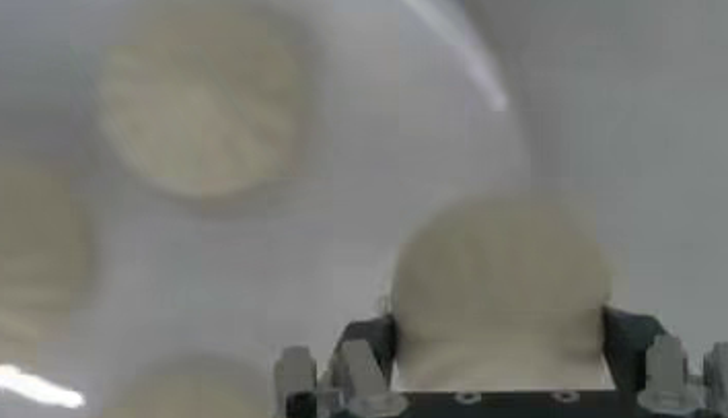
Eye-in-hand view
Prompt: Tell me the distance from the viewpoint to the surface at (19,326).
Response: 0.284m.

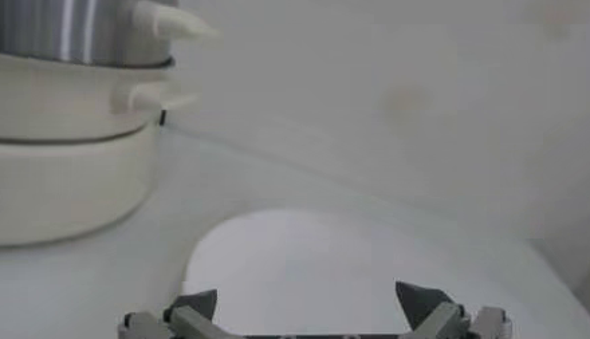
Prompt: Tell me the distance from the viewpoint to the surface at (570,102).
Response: 0.618m.

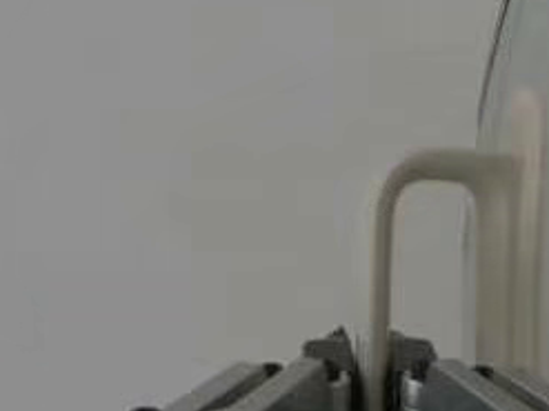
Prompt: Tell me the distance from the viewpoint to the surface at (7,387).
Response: 0.597m.

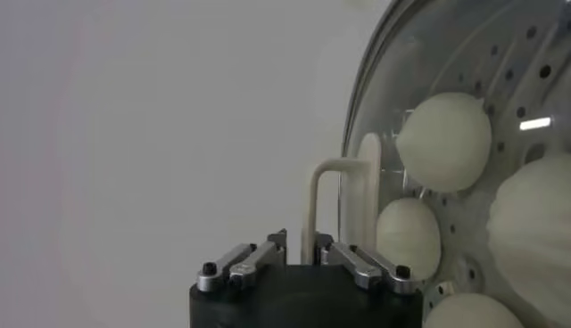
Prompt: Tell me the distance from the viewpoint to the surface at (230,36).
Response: 0.514m.

